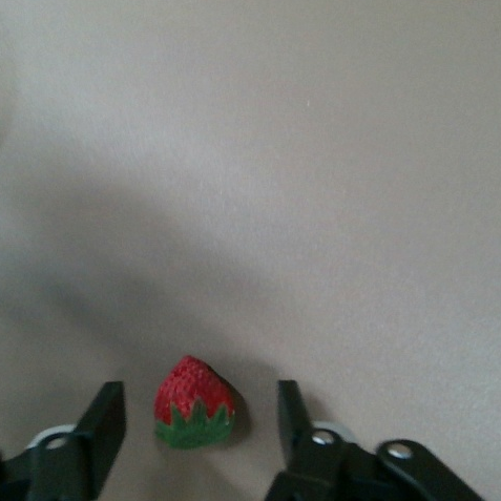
- Tell me the distance from the viewpoint to the strawberry at (194, 418). No need to be exact. Don't use digits.
- six inches
